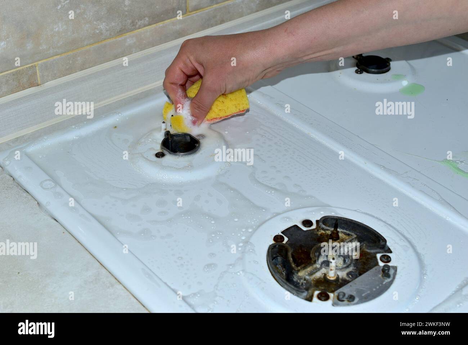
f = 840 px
How far from the camera would you say the yellow sponge is in m? Tell me briefly.
=> Estimated at 0.908 m.
How much does the gas burner at pixel <332, 260> measure along its longest side in m? Tell me briefly.
=> Maybe 0.117 m.
From where this photo was taken, how far away is the gas burner at pixel <332, 260> in m? Tell me briefly.
=> Approximately 0.754 m.
Looking at this picture, how long is the yellow sponge in m? Tell me briefly.
=> 0.092 m or so.
